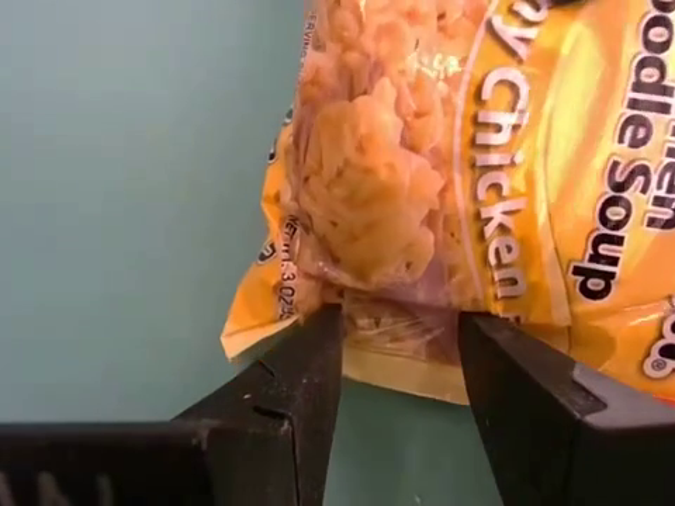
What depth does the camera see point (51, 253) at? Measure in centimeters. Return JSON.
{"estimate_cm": 12.7}
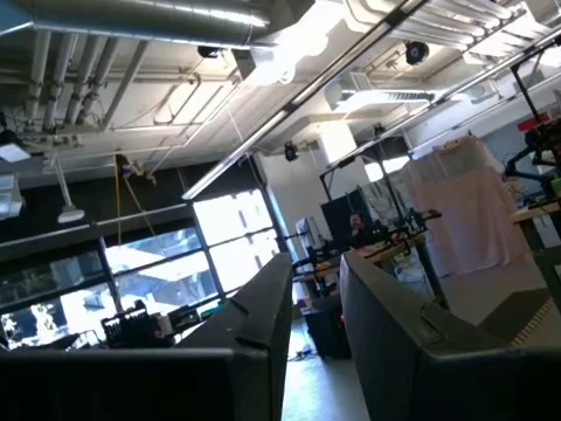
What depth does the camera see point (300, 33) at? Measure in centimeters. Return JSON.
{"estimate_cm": 292.7}
